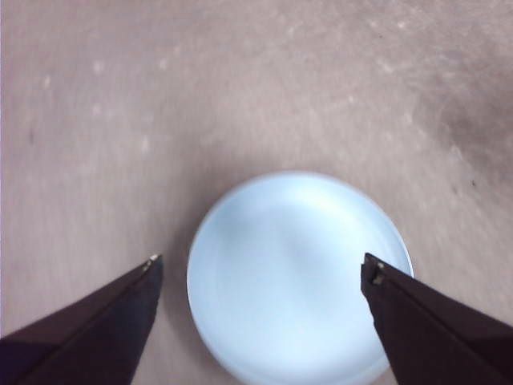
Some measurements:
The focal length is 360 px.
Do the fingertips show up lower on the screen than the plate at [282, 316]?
No.

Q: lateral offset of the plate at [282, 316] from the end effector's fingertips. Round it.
Something like 2 centimeters to the right.

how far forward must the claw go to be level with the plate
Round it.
Approx. 15 centimeters.

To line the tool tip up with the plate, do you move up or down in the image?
Should be down.

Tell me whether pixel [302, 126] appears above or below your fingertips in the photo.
Pixel [302, 126] appears above the fingertips in the photo.

